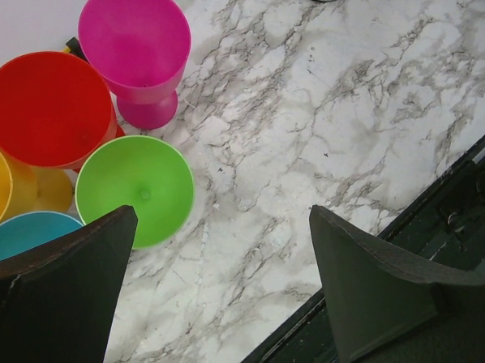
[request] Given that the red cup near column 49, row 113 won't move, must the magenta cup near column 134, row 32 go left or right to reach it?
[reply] Left
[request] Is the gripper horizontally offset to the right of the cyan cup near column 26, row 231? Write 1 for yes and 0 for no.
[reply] 1
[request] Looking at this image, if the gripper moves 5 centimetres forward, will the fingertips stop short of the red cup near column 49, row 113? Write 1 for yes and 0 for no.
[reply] 1
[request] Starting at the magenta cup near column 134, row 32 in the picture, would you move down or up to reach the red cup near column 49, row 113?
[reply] Down
